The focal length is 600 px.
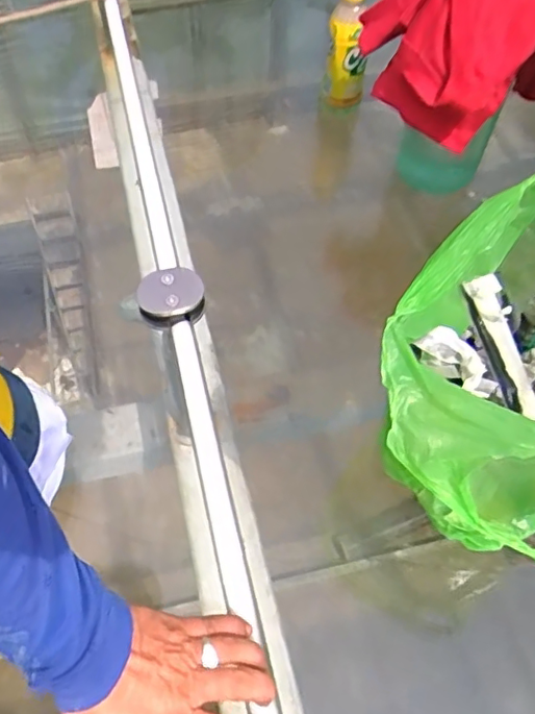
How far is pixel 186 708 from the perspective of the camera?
1.409ft

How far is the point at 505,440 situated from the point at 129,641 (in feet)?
0.926

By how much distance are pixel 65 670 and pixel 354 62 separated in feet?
2.349

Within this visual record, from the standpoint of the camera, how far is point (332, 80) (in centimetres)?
80.9

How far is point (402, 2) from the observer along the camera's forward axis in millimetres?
605

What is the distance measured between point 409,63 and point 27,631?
55.7 cm

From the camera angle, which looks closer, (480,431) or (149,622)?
(480,431)

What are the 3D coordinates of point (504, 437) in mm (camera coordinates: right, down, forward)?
(132, 44, 352)

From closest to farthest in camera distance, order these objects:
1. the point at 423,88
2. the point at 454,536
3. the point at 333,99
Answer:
the point at 454,536 → the point at 423,88 → the point at 333,99

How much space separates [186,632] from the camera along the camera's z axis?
466 millimetres

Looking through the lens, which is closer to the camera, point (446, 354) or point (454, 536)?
point (446, 354)

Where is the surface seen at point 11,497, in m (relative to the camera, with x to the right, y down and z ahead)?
(-0.136, 0.074, 0.317)

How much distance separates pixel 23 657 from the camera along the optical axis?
1.210ft

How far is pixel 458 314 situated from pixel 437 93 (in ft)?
0.714

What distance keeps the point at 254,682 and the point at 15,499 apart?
23.6 centimetres

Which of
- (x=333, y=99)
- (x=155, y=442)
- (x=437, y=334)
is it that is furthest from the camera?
(x=155, y=442)

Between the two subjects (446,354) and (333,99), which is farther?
(333,99)

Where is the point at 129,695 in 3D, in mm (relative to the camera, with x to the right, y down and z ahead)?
(-93, 226, 413)

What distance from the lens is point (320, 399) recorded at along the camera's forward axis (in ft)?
3.830

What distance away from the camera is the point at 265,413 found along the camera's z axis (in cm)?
113.4

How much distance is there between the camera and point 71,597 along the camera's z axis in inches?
14.67

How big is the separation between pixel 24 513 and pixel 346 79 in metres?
0.698

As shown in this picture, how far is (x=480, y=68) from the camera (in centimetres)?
53.7
